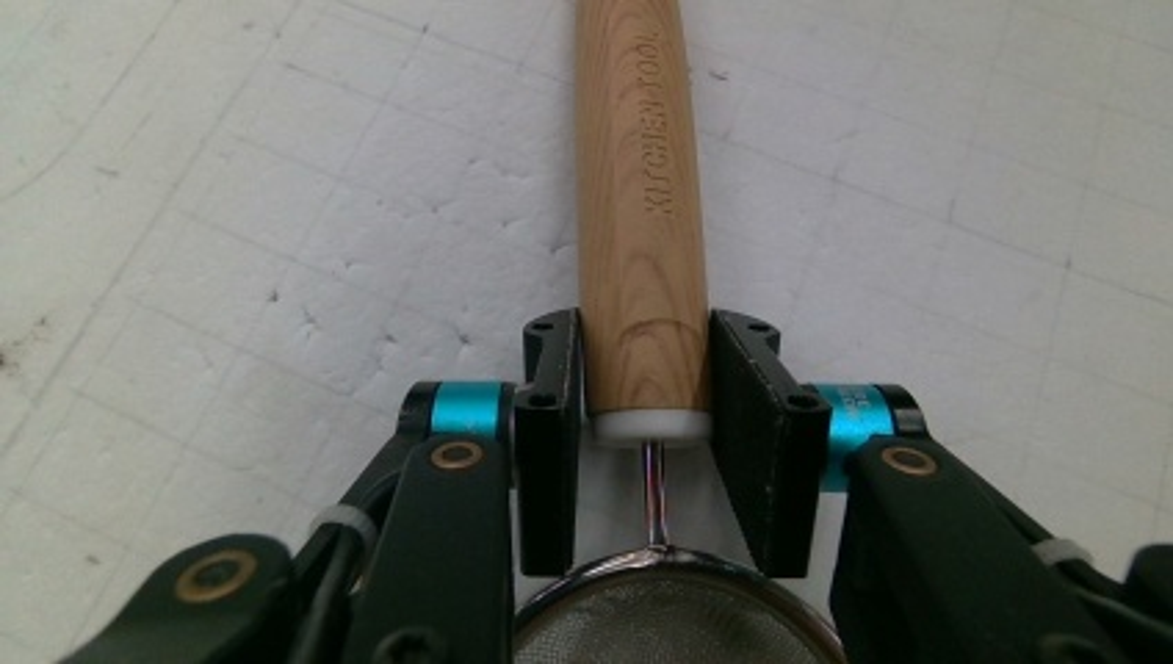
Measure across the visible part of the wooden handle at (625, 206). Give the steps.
Actual size ≈ 1.9 cm
Edge pixels: (578, 210), (699, 202)
Size in pixels = √((699 − 578)² + (210 − 202)²) = 121 px
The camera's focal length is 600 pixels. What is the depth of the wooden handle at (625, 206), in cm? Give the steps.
Depth = focal length × actual size ÷ size in pixels = 600 × 1.9 ÷ 121 = 9.4 cm
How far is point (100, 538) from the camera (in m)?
0.107
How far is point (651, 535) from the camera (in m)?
0.087
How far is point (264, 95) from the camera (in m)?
0.130
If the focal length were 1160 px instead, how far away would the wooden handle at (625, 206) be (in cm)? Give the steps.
Depth = focal length × actual size ÷ size in pixels = 1160 × 1.9 ÷ 121 = 18.2 cm
